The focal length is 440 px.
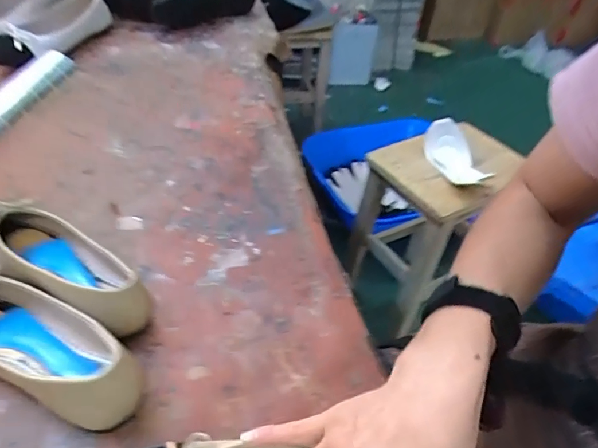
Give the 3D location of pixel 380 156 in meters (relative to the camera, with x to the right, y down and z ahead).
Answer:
(0.175, -0.145, 0.945)

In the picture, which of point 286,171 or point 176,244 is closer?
point 176,244

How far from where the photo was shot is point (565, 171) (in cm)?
36.9

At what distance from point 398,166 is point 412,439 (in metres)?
0.736

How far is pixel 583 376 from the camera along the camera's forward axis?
1.199ft

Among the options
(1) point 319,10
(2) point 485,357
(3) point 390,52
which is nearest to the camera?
(2) point 485,357

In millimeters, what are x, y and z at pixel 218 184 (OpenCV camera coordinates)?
(-104, -51, 558)

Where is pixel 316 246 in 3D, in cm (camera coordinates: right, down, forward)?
(2.0, 2.5, 50.1)

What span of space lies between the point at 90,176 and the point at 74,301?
24.6cm

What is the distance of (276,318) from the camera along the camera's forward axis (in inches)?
16.77

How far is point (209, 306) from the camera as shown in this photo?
429mm

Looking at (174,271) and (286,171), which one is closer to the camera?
(174,271)

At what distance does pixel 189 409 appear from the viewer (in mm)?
356

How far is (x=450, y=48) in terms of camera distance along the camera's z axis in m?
2.317

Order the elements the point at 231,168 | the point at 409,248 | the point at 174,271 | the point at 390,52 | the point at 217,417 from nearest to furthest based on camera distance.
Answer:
the point at 217,417 → the point at 174,271 → the point at 231,168 → the point at 409,248 → the point at 390,52

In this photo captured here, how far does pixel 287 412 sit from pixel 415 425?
143 millimetres

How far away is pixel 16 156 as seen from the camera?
0.557m

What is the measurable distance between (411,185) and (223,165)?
453mm

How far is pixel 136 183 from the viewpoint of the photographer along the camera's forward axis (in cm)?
55.0

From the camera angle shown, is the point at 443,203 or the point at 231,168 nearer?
the point at 231,168

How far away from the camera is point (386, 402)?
269mm

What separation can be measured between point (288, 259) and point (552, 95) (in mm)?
285

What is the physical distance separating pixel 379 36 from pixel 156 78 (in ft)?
4.841
